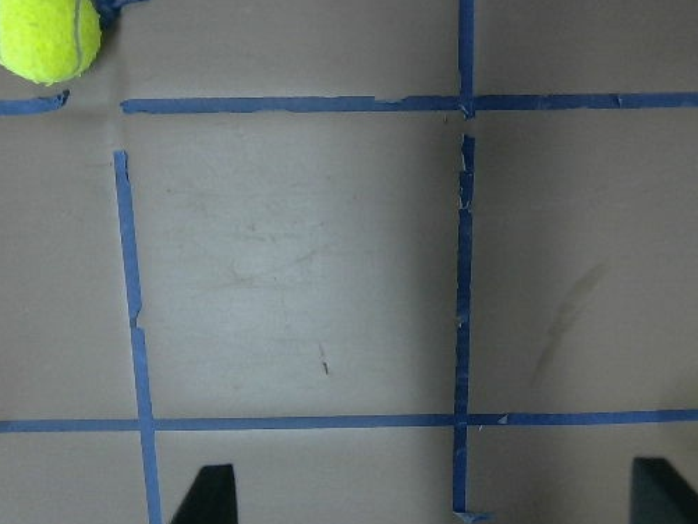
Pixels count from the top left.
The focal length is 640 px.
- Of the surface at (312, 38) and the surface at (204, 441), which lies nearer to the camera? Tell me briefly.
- Closer: the surface at (312, 38)
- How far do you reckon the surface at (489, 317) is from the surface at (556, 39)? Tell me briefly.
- Somewhere around 200 mm.
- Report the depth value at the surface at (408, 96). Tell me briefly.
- About 434 mm.
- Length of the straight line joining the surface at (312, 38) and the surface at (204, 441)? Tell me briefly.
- Straight line: 312 mm.
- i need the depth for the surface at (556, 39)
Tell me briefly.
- Roughly 421 mm.
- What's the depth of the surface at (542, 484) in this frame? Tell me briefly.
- 511 mm or so.
